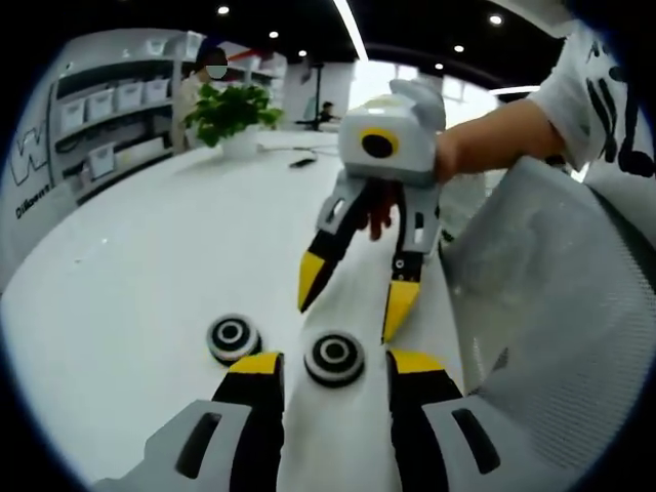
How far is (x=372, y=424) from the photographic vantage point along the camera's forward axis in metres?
0.111

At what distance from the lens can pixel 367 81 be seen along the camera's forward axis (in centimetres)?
368.2

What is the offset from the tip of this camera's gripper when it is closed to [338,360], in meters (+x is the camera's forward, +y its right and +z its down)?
(0.018, 0.000, 0.014)

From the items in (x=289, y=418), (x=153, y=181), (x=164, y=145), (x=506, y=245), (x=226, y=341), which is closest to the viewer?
(x=289, y=418)

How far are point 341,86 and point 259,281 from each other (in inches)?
202.33

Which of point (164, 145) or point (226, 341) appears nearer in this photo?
point (226, 341)

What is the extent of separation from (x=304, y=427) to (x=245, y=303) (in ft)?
0.403

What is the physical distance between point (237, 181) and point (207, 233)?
9.44 inches

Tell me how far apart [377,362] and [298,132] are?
1718 mm

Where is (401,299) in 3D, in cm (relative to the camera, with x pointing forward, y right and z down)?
(14.3, 4.7, 3.3)

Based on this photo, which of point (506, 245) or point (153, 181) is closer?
point (506, 245)

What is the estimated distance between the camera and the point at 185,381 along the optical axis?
116mm

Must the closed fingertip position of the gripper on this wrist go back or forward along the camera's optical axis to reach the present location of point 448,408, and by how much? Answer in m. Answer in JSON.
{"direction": "back", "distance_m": 0.065}

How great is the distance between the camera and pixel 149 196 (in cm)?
40.9

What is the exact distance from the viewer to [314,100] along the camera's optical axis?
1.672 meters

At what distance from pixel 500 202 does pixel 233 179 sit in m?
0.545

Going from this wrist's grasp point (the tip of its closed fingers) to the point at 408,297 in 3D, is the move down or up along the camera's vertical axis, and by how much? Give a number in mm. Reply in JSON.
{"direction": "up", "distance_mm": 27}

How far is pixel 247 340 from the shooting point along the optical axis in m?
0.140

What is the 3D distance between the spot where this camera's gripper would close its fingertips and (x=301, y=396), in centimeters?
4.9

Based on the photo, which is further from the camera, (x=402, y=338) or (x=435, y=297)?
(x=435, y=297)

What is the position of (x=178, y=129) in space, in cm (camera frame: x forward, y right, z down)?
(157.5, -159.9, -127.4)

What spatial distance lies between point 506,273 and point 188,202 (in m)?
0.540

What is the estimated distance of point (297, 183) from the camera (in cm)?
46.2

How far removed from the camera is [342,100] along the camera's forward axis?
3959 millimetres

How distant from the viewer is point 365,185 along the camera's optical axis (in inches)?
7.18

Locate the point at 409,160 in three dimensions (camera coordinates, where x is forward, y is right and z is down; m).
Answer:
(0.139, 0.054, -0.066)

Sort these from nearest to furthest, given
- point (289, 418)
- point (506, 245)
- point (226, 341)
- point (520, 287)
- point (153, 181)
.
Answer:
1. point (289, 418)
2. point (226, 341)
3. point (520, 287)
4. point (506, 245)
5. point (153, 181)
